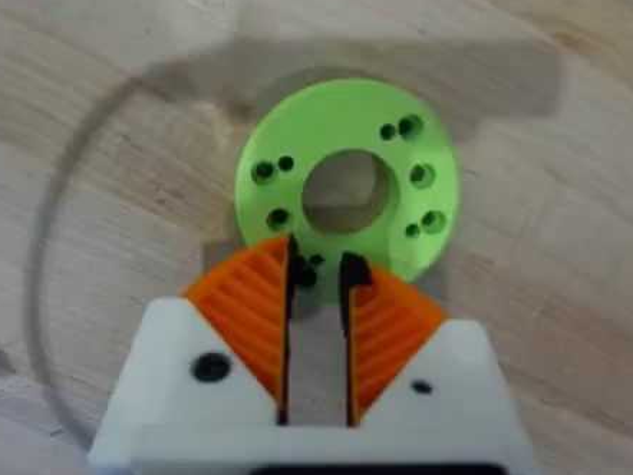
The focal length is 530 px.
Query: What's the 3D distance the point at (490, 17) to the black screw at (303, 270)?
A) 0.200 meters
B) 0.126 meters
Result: B)
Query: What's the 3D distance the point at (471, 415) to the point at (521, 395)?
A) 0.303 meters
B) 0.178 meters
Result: B)
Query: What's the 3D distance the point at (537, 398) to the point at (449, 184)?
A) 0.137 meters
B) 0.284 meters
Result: A)
